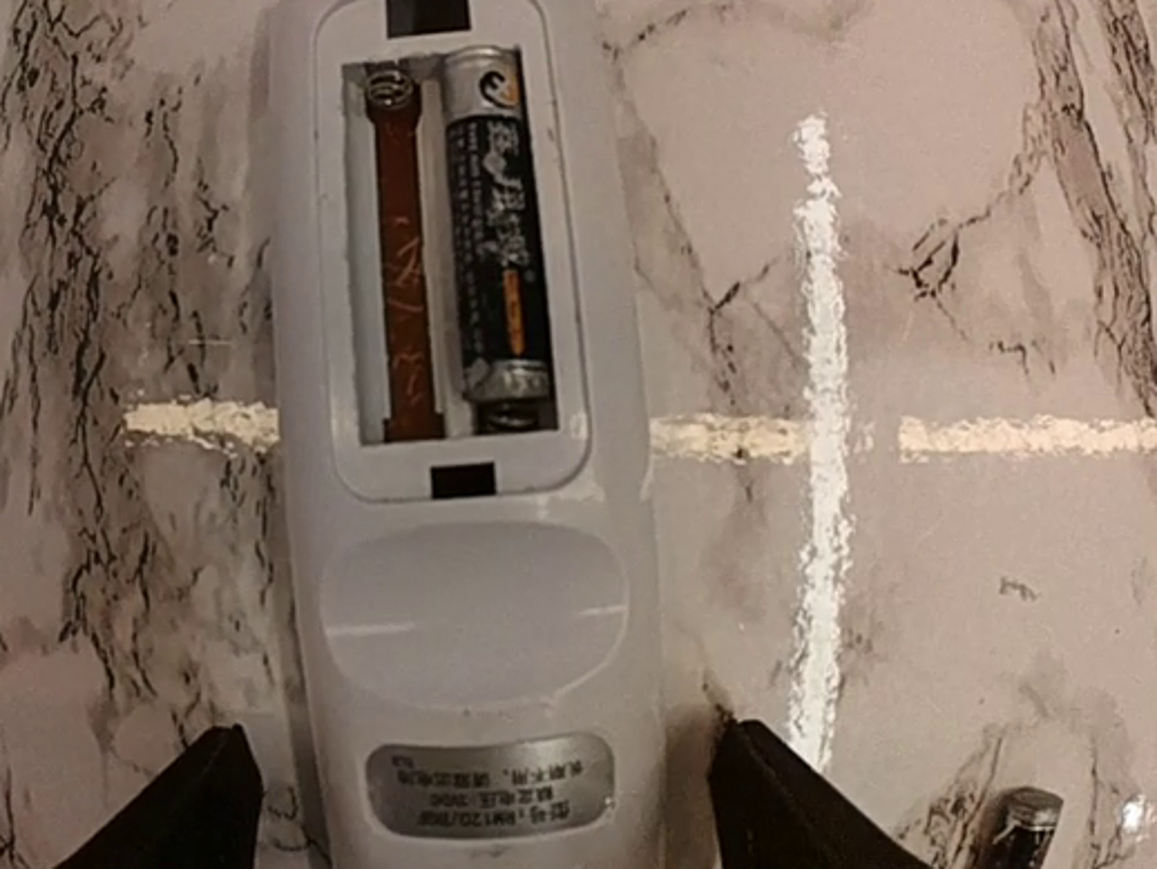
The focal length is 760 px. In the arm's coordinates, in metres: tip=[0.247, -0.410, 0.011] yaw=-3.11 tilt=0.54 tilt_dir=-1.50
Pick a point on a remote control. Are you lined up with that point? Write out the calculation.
Remote control: at (463, 608)
Spot straight below the gripper: (484, 770)
Error right in the image: about -0.001 m
Error up in the image: about 0.027 m
Image right, in the arm's axes = (cos(yaw), sin(yaw)) = (cos(-3.11), sin(-3.11)) = (-1.000, -0.032)
Image up, in the arm's axes = (-sin(yaw), cos(yaw)) = (0.032, -1.000)
Move = error right * image right + error up * image up = -0.001 * (-1.000, -0.032) + 0.027 * (0.032, -1.000) = (0.002, -0.027) m
Target = tip + move = (0.247, -0.410) + (0.002, -0.027) = (0.249, -0.437) m
Distance to move = sqrt(0.002^2 + (-0.027)^2) = 0.027 m
Lined up (within 0.02 m)? 0.027 >= 0.02, so no
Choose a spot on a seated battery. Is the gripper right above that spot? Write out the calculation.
Seated battery: at (496, 240)
Spot straight below the gripper: (484, 770)
Error right in the image: about 0.003 m
Error up in the image: about 0.067 m
Image right, in the arm's axes = (cos(yaw), sin(yaw)) = (cos(-3.11), sin(-3.11)) = (-1.000, -0.032)
Image up, in the arm's axes = (-sin(yaw), cos(yaw)) = (0.032, -1.000)
Move = error right * image right + error up * image up = 0.003 * (-1.000, -0.032) + 0.067 * (0.032, -1.000) = (-0.001, -0.067) m
Target = tip + move = (0.247, -0.410) + (-0.001, -0.067) = (0.246, -0.477) m
Distance to move = sqrt((-0.001)^2 + (-0.067)^2) = 0.067 m
Lined up (within 0.02 m)? 0.067 >= 0.02, so no
